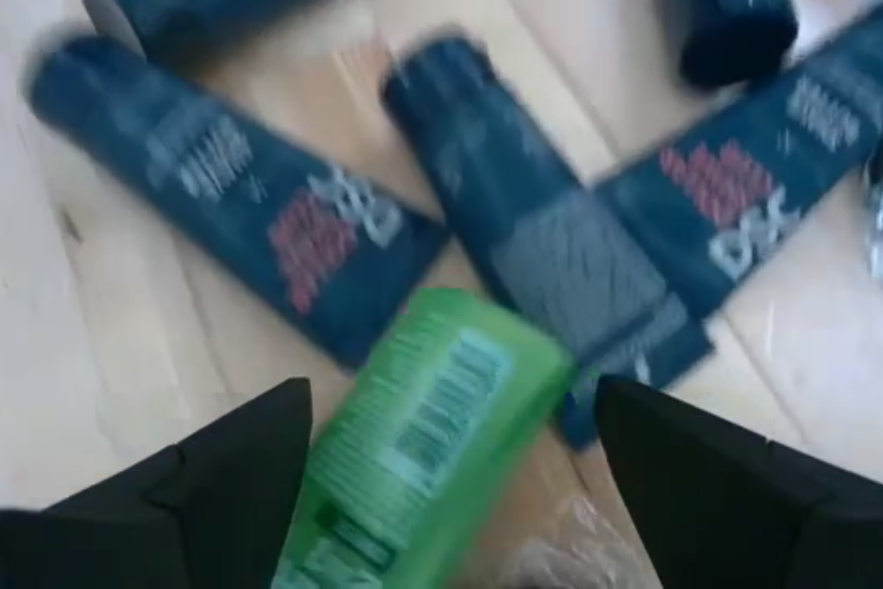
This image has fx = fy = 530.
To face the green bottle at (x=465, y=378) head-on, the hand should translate 0.0 cm to the right and 0.6 cm up.
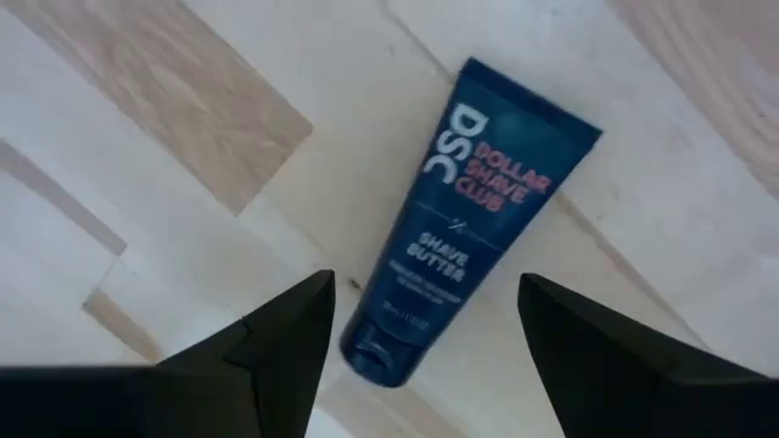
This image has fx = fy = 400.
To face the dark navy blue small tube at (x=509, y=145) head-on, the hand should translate 2.5 cm to the right and 3.5 cm up.
